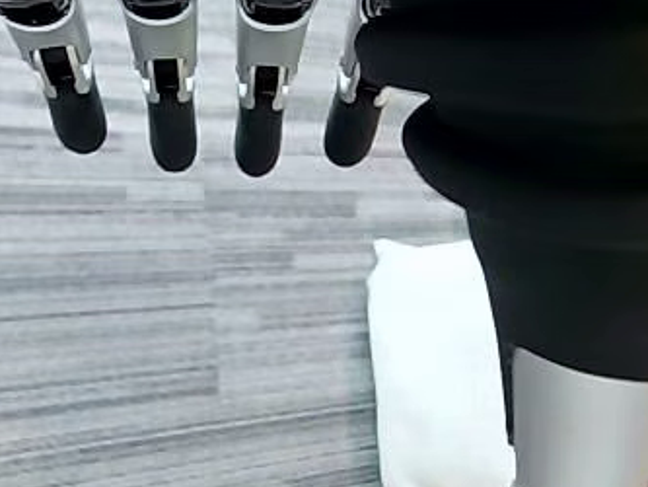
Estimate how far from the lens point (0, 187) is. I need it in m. Looks like 0.558 m.
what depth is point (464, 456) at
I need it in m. Looks like 0.614 m.
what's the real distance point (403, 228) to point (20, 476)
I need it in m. Approximately 0.527 m.
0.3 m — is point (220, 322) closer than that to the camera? No.
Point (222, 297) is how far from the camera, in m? It's 0.661 m away.
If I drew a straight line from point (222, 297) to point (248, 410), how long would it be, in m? My estimate is 0.128 m.
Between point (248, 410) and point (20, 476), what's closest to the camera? point (20, 476)
